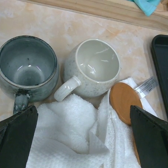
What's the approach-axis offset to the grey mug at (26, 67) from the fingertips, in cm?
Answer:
approx. 13.7 centimeters
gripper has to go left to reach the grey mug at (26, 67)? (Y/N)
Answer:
Y
